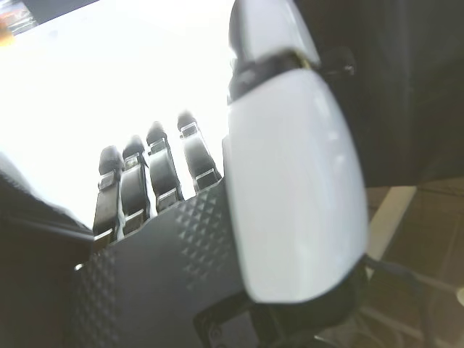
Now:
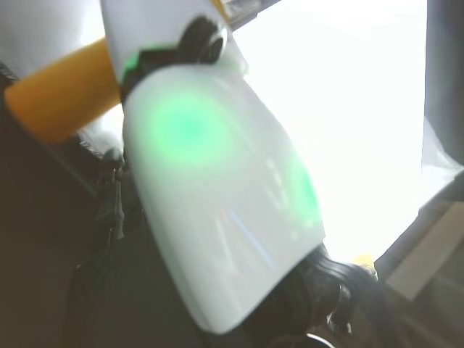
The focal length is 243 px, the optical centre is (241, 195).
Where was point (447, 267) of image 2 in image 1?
[387, 257]
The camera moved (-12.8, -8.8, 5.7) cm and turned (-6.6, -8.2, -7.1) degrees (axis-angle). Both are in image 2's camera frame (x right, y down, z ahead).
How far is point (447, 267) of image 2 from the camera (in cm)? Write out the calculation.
Match in image 1: (387, 257)
Lens distortion: too large to triangulate
Estimated depth ≈ 167.8 cm
